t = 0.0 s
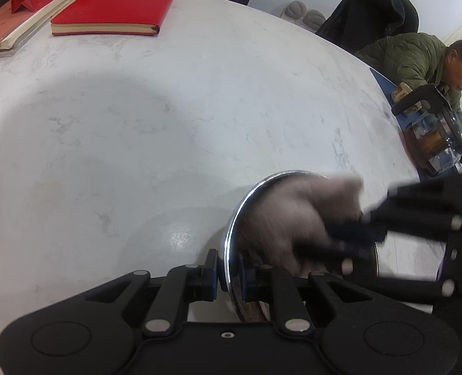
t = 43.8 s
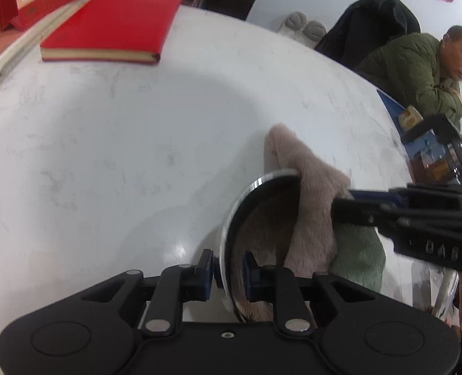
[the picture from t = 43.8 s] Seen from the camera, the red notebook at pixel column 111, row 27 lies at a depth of 248 mm.
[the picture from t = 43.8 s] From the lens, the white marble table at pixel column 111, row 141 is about 201 mm away.
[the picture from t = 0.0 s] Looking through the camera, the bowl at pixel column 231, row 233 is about 139 mm away.
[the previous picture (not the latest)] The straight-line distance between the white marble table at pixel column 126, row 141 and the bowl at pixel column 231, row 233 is 134 mm.
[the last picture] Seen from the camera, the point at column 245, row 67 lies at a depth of 325 mm.
